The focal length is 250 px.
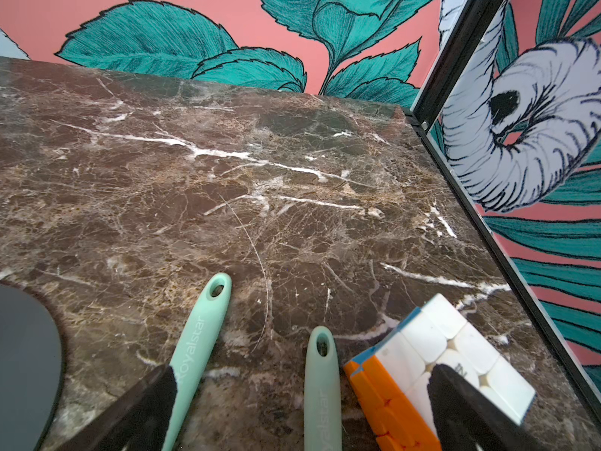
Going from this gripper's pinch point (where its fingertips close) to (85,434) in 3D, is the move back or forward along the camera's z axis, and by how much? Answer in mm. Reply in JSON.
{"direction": "back", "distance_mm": 33}

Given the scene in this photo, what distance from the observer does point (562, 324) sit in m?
0.255

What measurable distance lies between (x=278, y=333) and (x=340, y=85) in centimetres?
38.5

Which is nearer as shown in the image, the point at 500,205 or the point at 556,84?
the point at 556,84

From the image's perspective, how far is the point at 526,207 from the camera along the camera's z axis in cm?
29.4

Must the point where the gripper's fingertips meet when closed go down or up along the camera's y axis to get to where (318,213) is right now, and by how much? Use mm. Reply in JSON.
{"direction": "up", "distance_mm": 63}

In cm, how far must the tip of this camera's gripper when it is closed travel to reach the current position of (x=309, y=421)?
6.0

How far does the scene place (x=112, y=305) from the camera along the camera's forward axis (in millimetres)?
160

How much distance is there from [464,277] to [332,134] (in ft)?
0.688

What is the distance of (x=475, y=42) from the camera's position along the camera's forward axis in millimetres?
366

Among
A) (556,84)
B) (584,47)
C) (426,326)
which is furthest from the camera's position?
(556,84)

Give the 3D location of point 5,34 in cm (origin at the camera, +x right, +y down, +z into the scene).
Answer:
(-37.4, -22.6, 32.4)

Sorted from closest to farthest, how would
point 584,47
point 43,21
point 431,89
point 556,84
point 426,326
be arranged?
point 426,326
point 584,47
point 556,84
point 43,21
point 431,89

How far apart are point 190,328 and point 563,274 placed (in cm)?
35.1

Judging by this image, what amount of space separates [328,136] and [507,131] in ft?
0.742

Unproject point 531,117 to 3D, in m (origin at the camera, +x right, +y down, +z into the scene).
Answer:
(0.267, -0.116, 0.294)

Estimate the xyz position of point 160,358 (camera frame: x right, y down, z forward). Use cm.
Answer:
(-8.3, 7.3, 14.7)

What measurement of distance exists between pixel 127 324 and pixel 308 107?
31.2 centimetres

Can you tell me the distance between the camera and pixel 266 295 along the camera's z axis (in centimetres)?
18.1

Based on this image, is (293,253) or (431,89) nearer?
(293,253)

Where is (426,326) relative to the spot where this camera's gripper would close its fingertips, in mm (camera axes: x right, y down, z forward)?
(63, -6, 31)

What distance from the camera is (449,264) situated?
226mm

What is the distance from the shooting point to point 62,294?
159mm

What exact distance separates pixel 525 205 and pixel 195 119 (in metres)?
0.396

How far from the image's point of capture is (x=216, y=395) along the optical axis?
0.141 m

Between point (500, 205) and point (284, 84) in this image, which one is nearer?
point (500, 205)

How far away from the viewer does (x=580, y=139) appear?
0.249 m
